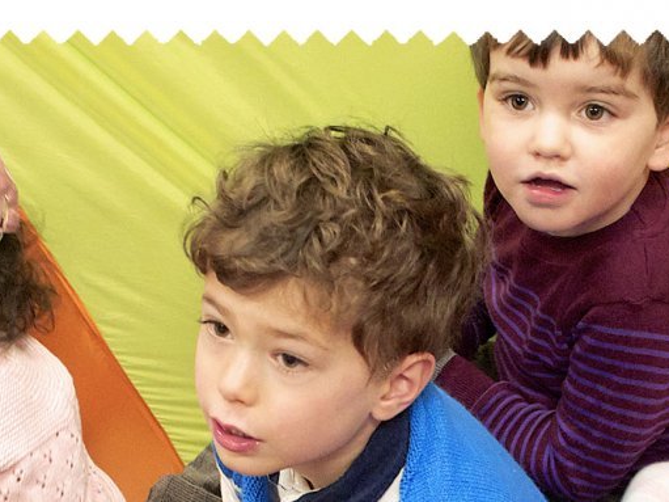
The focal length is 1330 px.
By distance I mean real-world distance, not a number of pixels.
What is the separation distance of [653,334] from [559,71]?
25cm

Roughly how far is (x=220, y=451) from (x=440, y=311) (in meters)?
0.20

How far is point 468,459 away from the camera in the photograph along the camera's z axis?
1052mm

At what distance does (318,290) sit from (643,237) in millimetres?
369

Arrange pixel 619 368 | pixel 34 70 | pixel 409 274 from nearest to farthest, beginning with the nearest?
pixel 409 274
pixel 619 368
pixel 34 70

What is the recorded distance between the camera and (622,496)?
52.2 inches

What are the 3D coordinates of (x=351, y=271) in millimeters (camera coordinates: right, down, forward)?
(13, 15, 982)

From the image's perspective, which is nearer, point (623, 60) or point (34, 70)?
point (623, 60)

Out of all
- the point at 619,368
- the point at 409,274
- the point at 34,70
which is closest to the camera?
the point at 409,274

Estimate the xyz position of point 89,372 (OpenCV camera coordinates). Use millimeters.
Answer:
(-278, 140, 1580)

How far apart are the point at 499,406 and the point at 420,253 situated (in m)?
0.39

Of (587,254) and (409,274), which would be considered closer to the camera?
(409,274)

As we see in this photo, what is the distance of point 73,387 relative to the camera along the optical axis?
1.42m

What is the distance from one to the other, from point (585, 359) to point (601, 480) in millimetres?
140

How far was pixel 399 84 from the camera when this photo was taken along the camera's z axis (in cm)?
149

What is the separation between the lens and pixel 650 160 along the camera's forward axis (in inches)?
47.7

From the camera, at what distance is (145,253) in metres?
1.55

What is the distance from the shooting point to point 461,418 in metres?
1.12

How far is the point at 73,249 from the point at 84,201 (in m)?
0.06

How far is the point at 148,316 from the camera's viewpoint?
1574 millimetres

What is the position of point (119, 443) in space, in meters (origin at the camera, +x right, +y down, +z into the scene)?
(-0.25, 0.22, 1.60)

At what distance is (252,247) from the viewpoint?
974mm

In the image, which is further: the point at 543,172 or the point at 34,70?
the point at 34,70
